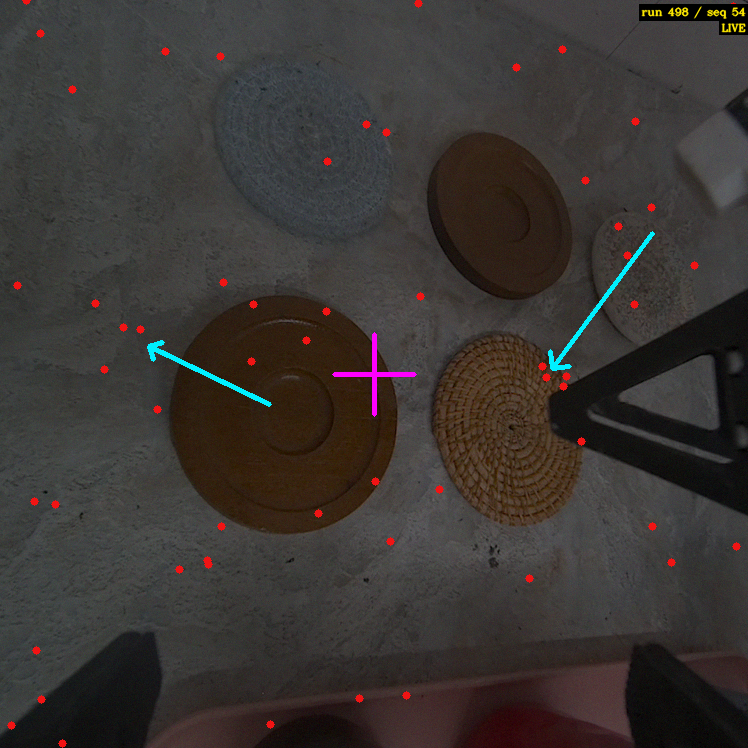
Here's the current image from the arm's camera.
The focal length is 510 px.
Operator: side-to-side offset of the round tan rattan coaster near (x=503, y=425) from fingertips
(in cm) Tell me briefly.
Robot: About 6.8 cm right, I think.
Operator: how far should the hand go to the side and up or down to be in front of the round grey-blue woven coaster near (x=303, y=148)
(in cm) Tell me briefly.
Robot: Roughly 4.9 cm left and 5.9 cm up.
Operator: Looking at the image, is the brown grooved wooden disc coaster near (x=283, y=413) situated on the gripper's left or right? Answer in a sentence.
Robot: That's left.
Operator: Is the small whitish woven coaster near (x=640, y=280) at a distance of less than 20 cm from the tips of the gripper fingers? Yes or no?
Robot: no
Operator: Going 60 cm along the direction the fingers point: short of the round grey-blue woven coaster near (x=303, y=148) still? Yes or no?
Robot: no
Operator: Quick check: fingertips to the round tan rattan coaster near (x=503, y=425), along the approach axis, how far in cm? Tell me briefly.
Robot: 19.7 cm along the approach axis.
